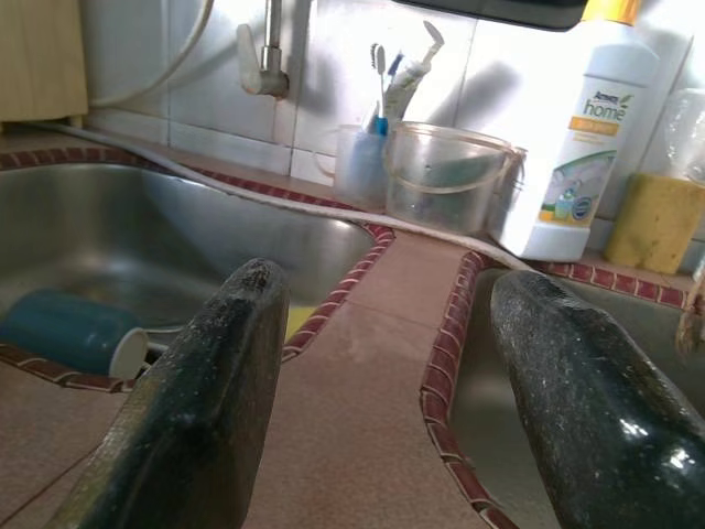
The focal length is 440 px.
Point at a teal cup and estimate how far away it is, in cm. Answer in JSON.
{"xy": [91, 336], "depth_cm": 37.0}
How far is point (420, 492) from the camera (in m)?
0.169
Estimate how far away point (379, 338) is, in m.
0.260
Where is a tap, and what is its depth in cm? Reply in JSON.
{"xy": [262, 77], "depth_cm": 49.4}
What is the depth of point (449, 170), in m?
0.404
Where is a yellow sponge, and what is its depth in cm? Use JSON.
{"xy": [662, 208], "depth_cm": 44.0}
